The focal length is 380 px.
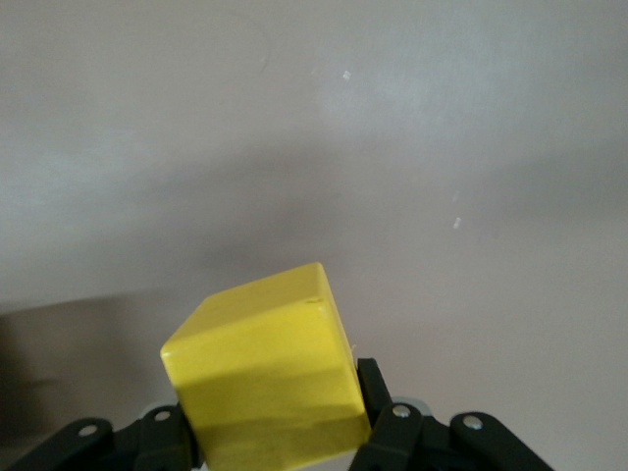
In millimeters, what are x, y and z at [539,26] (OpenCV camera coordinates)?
(185, -175, 313)

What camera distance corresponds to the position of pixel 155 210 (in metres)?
0.38

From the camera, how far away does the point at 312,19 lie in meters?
0.32

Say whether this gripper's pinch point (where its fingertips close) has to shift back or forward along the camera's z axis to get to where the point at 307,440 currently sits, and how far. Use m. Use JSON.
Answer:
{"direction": "back", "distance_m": 0.056}

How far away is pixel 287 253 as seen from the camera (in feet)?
1.26

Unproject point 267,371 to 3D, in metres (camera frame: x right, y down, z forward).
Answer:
(-0.013, 0.037, 0.104)

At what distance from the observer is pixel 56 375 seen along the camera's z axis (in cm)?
44.4

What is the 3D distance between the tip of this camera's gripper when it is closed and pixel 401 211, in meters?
0.23

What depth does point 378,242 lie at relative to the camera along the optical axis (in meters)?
0.37

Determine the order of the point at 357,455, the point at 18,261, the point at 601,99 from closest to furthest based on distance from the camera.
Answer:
the point at 357,455 < the point at 601,99 < the point at 18,261

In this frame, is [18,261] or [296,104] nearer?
[296,104]

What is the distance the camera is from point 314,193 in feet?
1.20

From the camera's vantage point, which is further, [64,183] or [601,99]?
[64,183]

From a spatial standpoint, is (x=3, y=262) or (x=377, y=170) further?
(x=3, y=262)

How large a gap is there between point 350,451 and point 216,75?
1.078ft

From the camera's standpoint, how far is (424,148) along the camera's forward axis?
1.135 feet

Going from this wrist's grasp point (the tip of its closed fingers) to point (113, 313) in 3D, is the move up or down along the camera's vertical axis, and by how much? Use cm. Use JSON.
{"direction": "down", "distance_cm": 2.5}

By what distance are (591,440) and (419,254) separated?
0.961 ft

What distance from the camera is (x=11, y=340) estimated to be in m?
0.44

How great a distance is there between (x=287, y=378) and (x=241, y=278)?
0.30m

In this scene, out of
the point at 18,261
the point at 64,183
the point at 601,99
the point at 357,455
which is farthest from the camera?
the point at 18,261

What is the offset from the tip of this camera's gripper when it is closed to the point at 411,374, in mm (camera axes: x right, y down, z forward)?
(114, 89, 246)

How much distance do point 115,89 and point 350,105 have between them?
220 mm

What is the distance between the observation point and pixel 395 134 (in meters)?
0.34

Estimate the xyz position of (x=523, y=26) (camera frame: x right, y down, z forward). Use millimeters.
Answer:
(173, -176, 313)

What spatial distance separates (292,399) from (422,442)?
3.8 cm

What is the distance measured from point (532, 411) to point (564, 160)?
271 millimetres
